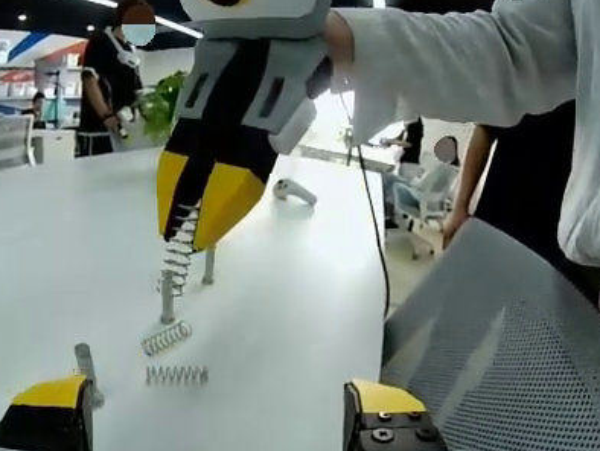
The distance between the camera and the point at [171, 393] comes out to 22 centimetres.
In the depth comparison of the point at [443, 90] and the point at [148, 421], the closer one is the point at [148, 421].
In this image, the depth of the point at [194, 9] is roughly 14 centimetres.
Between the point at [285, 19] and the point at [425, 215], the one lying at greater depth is the point at [425, 215].
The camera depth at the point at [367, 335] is 35 centimetres.
